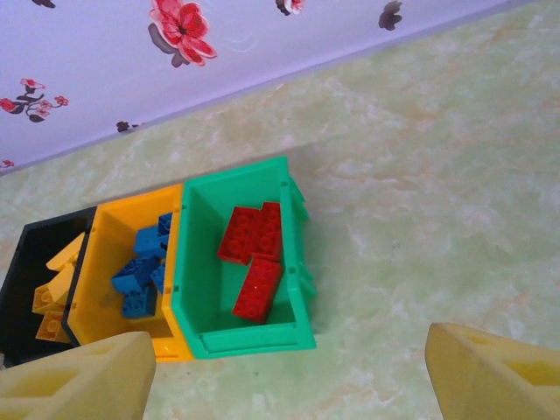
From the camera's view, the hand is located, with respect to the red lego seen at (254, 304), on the right.
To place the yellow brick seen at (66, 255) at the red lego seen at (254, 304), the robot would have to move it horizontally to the right in the image.
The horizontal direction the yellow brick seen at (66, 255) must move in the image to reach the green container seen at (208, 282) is right.
